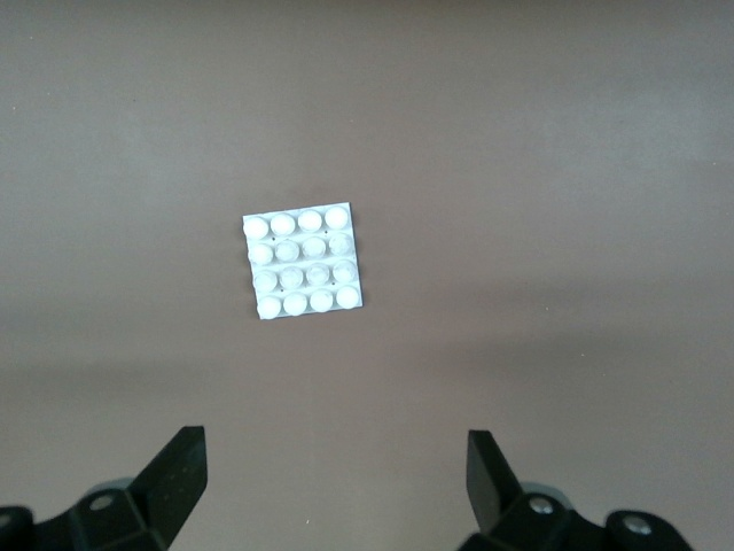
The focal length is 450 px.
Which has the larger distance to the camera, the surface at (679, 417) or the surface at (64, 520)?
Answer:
the surface at (679, 417)
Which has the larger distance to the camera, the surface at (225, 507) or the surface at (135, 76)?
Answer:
the surface at (225, 507)
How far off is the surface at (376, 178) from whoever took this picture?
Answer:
52.7 centimetres
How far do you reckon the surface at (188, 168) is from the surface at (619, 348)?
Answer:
58.1 centimetres
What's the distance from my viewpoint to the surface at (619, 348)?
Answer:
56.9 centimetres
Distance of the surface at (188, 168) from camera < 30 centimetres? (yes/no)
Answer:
no
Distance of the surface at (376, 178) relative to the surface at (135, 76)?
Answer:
29.8 centimetres
